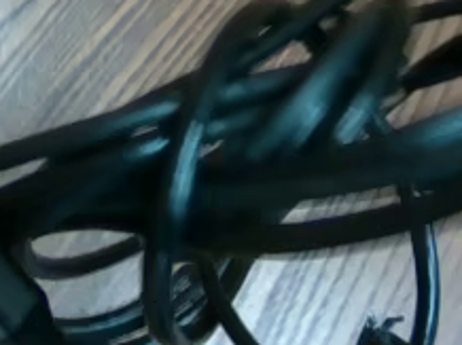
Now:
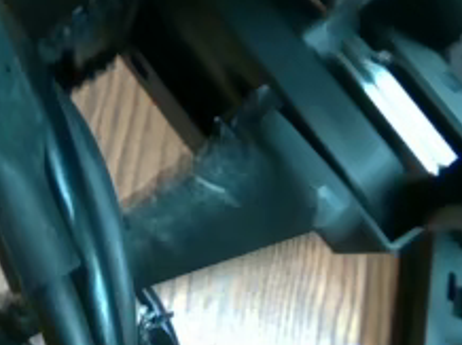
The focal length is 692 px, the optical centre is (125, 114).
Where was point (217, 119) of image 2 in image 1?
moved
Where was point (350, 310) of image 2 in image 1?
out of view
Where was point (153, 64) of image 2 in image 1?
moved
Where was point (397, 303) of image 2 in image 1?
out of view
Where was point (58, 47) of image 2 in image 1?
moved
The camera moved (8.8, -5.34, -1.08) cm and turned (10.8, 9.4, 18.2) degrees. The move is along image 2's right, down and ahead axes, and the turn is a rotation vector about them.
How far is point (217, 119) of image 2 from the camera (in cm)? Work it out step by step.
In image 1: it moved, so can't triangulate
Estimated depth ≈ 14.4 cm
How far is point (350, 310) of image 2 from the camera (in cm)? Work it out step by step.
In image 1: out of view, so can't triangulate
Estimated depth ≈ 36.7 cm
